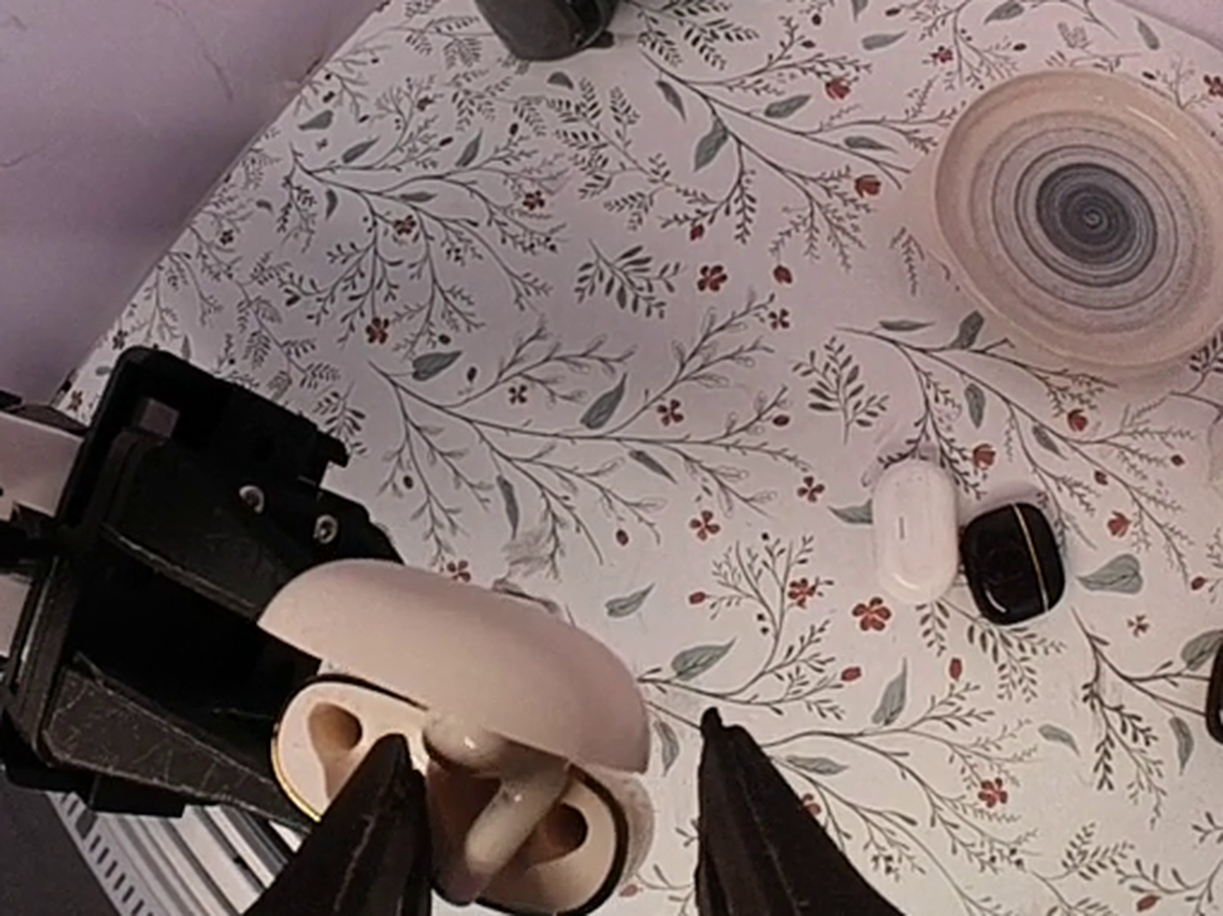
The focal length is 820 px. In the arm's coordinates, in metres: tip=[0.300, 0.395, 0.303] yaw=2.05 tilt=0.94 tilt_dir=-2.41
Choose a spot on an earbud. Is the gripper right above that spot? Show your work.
Earbud: at (478, 797)
Where the gripper would land: (560, 766)
Gap right in the picture ≈ -0.008 m
Gap up in the picture ≈ -0.004 m
Picture right, in the arm's axes = (cos(yaw), sin(yaw)) = (cos(2.05), sin(2.05)) = (-0.461, 0.887)
Picture up, in the arm's axes = (-sin(yaw), cos(yaw)) = (-0.887, -0.461)
Move = gap right · picture right + gap up · picture up = -0.008 · (-0.461, 0.887) + (-0.004) · (-0.887, -0.461) = (0.007, -0.005) m
New position = tip + move = (0.300, 0.395) + (0.007, -0.005) = (0.307, 0.390) m
Length of the move = √(0.007² + (-0.005)²) = 0.009 m
Lined up (within 0.02 m)? 0.009 < 0.02, so yes
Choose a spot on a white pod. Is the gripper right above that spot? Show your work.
White pod: at (912, 528)
Where the gripper would land: (560, 766)
Gap right in the picture ≈ 0.076 m
Gap up in the picture ≈ 0.078 m
Picture right, in the arm's axes = (cos(yaw), sin(yaw)) = (cos(2.05), sin(2.05)) = (-0.461, 0.887)
Picture up, in the arm's axes = (-sin(yaw), cos(yaw)) = (-0.887, -0.461)
Move = gap right · picture right + gap up · picture up = 0.076 · (-0.461, 0.887) + 0.078 · (-0.887, -0.461) = (-0.104, 0.031) m
New position = tip + move = (0.300, 0.395) + (-0.104, 0.031) = (0.196, 0.426) m
Length of the move = √((-0.104)² + 0.031²) = 0.109 m
Lined up (within 0.02 m)? 0.109 ≥ 0.02, so no
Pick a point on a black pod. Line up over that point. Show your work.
Black pod: at (1020, 559)
Where the gripper would land: (560, 766)
Gap right in the picture ≈ 0.123 m
Gap up in the picture ≈ 0.055 m
Picture right, in the arm's axes = (cos(yaw), sin(yaw)) = (cos(2.05), sin(2.05)) = (-0.461, 0.887)
Picture up, in the arm's axes = (-sin(yaw), cos(yaw)) = (-0.887, -0.461)
Move = gap right · picture right + gap up · picture up = 0.123 · (-0.461, 0.887) + 0.055 · (-0.887, -0.461) = (-0.105, 0.084) m
New position = tip + move = (0.300, 0.395) + (-0.105, 0.084) = (0.195, 0.479) m
Length of the move = √((-0.105)² + 0.084²) = 0.134 m
Lined up before the move (within 0.02 m)? 0.134 ≥ 0.02, so no
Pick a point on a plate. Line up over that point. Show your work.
Plate: at (1195, 291)
Where the gripper would land: (560, 766)
Gap right in the picture ≈ 0.258 m
Gap up in the picture ≈ 0.173 m
Picture right, in the arm's axes = (cos(yaw), sin(yaw)) = (cos(2.05), sin(2.05)) = (-0.461, 0.887)
Picture up, in the arm's axes = (-sin(yaw), cos(yaw)) = (-0.887, -0.461)
Move = gap right · picture right + gap up · picture up = 0.258 · (-0.461, 0.887) + 0.173 · (-0.887, -0.461) = (-0.272, 0.149) m
New position = tip + move = (0.300, 0.395) + (-0.272, 0.149) = (0.028, 0.544) m
Length of the move = √((-0.272)² + 0.149²) = 0.310 m
Lined up before the move (within 0.02 m)? 0.310 ≥ 0.02, so no
